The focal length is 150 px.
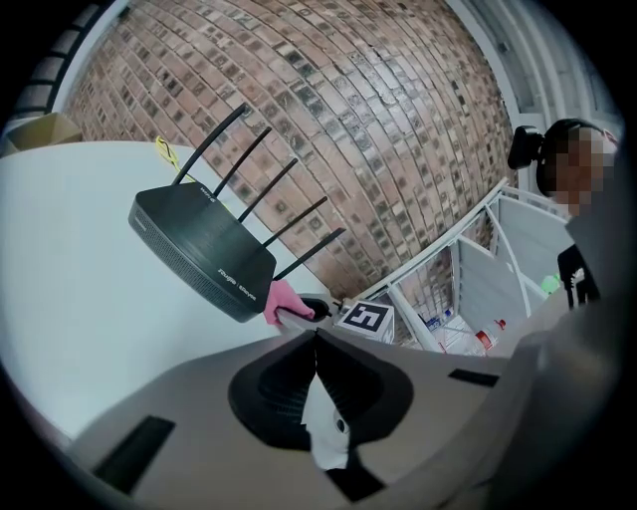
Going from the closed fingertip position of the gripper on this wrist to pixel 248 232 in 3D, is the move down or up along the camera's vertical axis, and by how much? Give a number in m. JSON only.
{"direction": "up", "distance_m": 0.097}

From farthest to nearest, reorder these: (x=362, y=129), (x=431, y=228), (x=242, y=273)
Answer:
1. (x=431, y=228)
2. (x=362, y=129)
3. (x=242, y=273)

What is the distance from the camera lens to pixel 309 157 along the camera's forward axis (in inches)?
17.66

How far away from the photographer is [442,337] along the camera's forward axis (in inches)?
47.58

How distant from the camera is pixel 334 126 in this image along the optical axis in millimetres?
407

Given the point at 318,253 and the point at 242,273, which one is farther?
the point at 318,253

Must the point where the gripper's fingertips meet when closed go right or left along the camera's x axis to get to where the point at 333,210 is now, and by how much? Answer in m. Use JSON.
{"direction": "right", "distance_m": 0.050}

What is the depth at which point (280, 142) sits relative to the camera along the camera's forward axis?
415mm

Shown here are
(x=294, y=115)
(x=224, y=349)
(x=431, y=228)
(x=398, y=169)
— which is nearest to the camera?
(x=224, y=349)

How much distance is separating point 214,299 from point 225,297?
0.020 m

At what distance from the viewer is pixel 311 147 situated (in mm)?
435

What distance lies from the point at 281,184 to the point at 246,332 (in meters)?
0.446

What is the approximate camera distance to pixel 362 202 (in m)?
0.539

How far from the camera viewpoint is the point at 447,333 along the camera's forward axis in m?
1.187

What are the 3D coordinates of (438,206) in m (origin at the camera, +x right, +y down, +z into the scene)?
(0.562, -0.211, 0.578)

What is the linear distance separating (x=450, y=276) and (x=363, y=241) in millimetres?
754

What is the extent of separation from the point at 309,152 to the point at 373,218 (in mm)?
343

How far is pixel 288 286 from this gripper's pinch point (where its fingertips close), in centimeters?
17.3

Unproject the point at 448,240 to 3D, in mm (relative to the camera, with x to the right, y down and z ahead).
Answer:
(631, -55, 595)

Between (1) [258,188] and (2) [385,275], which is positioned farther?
(2) [385,275]

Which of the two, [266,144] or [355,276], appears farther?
[355,276]

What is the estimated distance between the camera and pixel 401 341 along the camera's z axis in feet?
3.722

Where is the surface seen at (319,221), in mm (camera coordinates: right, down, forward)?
(7, -113, 555)

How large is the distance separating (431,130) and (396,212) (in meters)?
0.384

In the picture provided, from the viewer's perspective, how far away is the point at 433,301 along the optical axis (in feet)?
3.010

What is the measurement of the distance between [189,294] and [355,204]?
0.545m

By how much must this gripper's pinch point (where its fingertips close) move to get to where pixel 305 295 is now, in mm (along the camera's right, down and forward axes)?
(-34, 35, 187)
